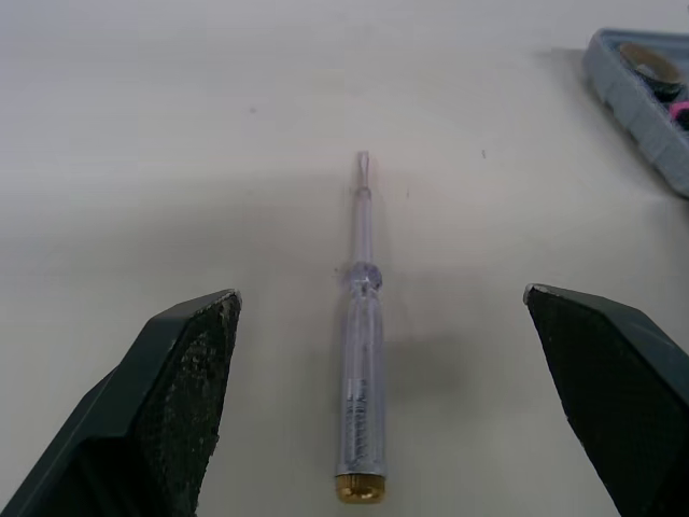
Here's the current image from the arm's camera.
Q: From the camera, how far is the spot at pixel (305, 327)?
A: 5.1 inches.
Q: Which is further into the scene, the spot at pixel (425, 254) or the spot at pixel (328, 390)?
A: The spot at pixel (425, 254).
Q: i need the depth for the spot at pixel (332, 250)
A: 5.9 inches.
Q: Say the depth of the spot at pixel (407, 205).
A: 6.6 inches.
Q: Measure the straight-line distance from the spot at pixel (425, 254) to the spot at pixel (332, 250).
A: 1.3 inches.
